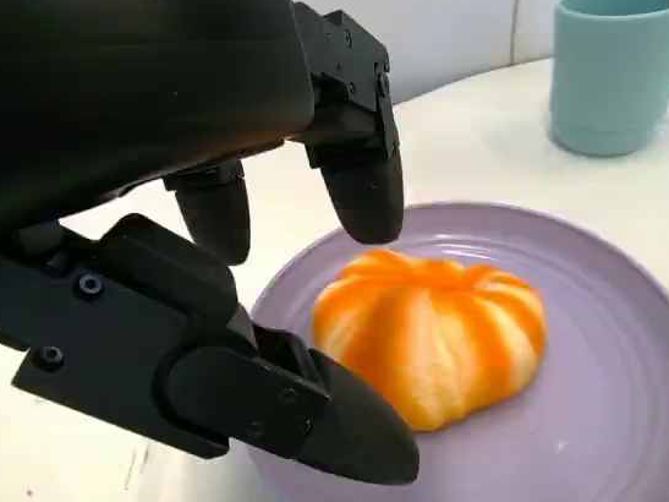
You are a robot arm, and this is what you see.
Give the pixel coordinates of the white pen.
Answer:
Not in this picture.
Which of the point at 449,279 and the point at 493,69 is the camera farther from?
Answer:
The point at 493,69.
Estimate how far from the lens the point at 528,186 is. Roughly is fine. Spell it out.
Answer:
Thirty-four centimetres.
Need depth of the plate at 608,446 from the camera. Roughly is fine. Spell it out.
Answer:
Twenty centimetres.
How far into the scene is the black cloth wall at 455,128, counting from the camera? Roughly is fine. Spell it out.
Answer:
Black cloth wall not found.
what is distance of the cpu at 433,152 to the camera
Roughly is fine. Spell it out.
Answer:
Not in view.
